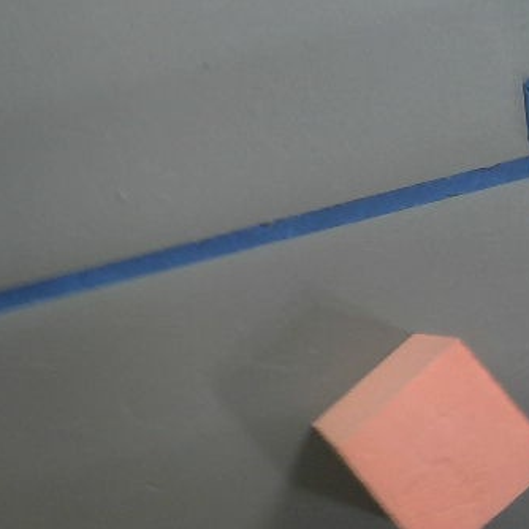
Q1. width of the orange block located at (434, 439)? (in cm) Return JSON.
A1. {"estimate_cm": 6}

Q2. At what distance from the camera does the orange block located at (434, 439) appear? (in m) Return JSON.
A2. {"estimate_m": 0.27}

